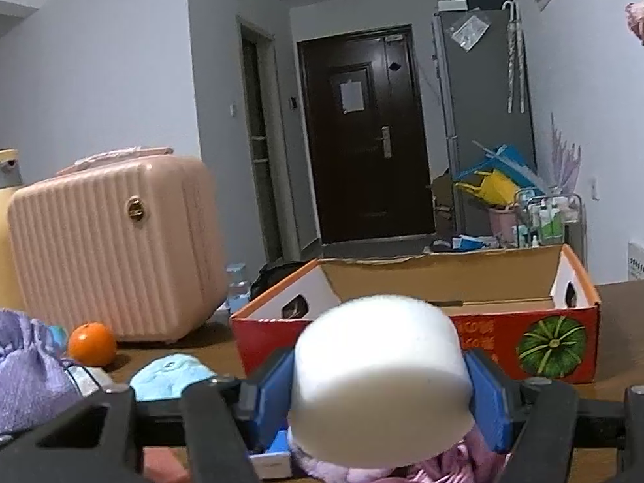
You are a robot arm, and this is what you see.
Query: Someone behind the camera has a finger on the white foam cylinder at (x=383, y=380). Should I tell them to slide it right or left to reach the light blue plush?
Result: left
Query: Would a right-to-left scan of this photo reach the white foam cylinder at (x=383, y=380) before the light blue plush?
Result: yes
Query: Cutting a taut straight cable from the camera to each object, which object, the light blue plush or the white foam cylinder at (x=383, y=380), gets the shorter cable?
Result: the white foam cylinder
